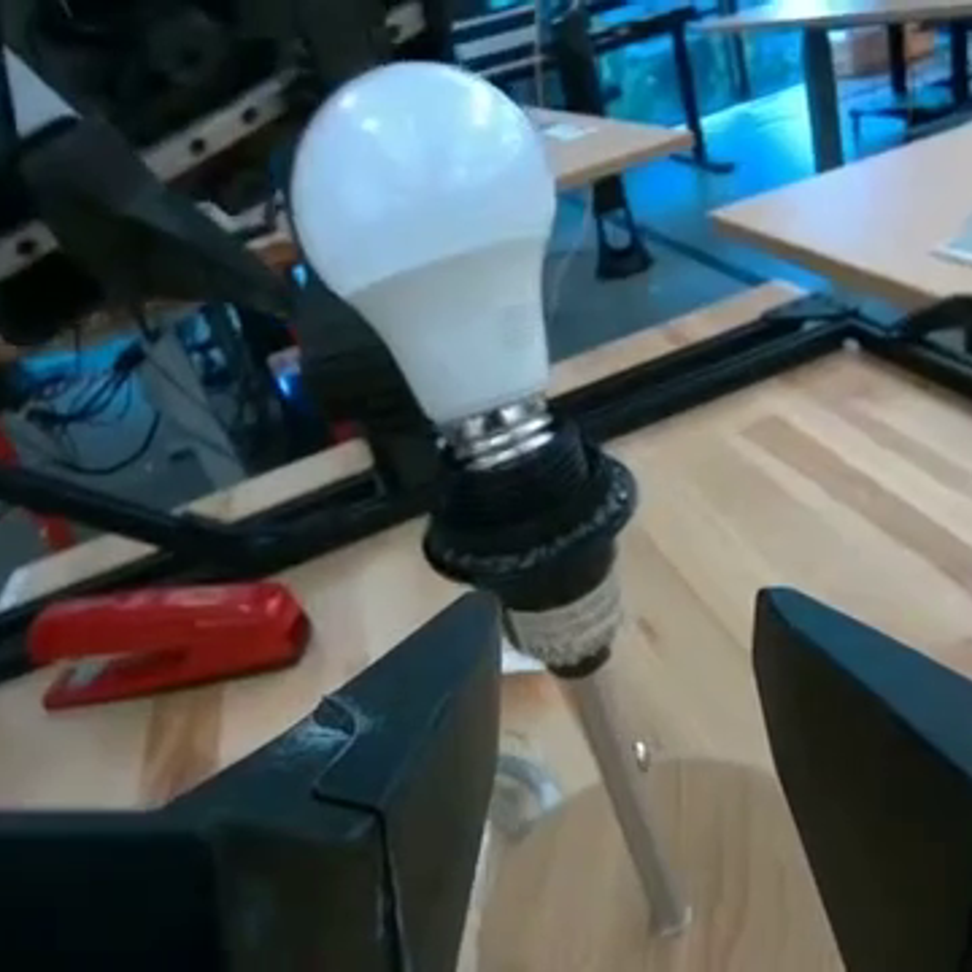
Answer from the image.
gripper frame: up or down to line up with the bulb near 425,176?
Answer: Go up.
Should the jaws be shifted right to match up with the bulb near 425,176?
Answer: no
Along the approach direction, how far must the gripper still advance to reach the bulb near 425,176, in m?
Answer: 0.084m from the fingertips.
